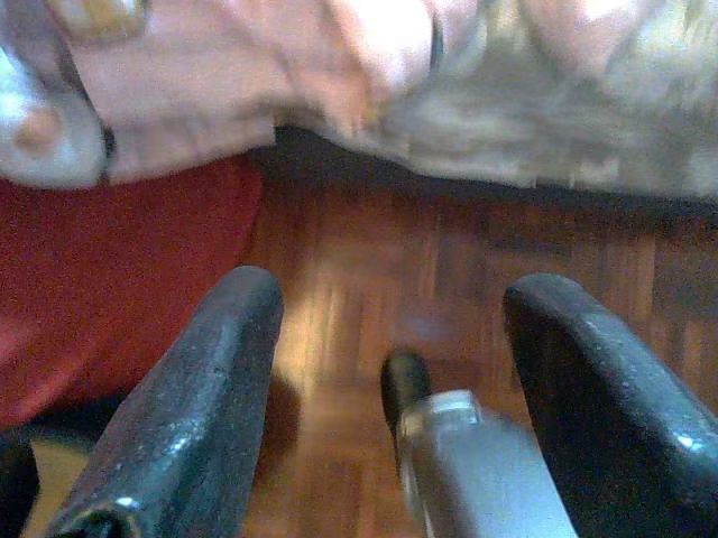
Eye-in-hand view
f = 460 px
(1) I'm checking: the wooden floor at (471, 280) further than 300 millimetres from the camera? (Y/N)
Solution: Y.
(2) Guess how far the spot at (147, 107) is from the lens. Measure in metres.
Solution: Roughly 0.295 metres.
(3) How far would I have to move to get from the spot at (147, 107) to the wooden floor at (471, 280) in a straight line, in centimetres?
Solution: Roughly 50.2 centimetres.
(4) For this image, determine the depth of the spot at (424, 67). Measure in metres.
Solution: Roughly 0.267 metres.
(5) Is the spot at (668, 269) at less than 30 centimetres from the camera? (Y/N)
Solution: N.
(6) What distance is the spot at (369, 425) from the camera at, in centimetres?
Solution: Roughly 65.9 centimetres.
